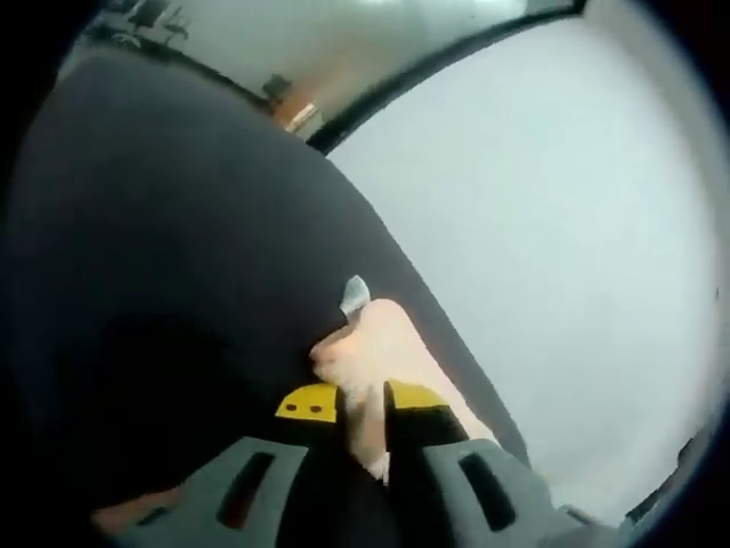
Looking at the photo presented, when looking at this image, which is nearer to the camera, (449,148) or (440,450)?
(440,450)

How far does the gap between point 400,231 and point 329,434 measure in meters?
0.62

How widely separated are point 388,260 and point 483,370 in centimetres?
47.2

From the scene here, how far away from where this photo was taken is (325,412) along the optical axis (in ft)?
0.27

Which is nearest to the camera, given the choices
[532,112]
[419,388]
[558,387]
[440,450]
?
[440,450]

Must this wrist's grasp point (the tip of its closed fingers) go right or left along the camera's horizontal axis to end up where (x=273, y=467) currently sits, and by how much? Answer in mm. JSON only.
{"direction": "left", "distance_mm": 25}

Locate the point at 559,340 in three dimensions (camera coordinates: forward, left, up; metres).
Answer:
(0.539, -0.561, -0.193)

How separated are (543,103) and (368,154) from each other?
59.8 centimetres

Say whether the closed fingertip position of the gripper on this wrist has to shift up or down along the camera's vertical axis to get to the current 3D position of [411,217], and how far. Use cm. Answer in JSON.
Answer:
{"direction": "up", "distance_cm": 21.0}

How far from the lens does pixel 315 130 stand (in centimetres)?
61.5

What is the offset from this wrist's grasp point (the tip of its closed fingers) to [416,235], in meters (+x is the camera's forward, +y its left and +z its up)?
(0.521, -0.128, 0.159)

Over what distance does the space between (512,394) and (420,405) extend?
2.437 feet

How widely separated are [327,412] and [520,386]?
0.76m

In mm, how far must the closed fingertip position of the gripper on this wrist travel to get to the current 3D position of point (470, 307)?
570

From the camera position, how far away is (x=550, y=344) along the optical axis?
1.805 ft

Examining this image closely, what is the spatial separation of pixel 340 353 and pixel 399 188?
598 mm

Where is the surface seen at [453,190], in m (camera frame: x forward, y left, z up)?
(0.595, -0.222, 0.230)

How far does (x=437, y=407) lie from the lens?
85 millimetres

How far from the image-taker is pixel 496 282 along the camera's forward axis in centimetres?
59.1

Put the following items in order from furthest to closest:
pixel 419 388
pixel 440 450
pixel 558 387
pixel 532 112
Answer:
pixel 558 387 → pixel 532 112 → pixel 419 388 → pixel 440 450

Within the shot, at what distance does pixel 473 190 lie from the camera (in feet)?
1.89

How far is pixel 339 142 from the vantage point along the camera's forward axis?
2.163 ft

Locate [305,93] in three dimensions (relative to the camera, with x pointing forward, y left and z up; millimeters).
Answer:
(462, 164, 456)

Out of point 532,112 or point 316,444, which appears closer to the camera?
point 316,444

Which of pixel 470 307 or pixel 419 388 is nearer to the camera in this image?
pixel 419 388

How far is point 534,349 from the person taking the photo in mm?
569

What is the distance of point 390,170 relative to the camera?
0.64 m
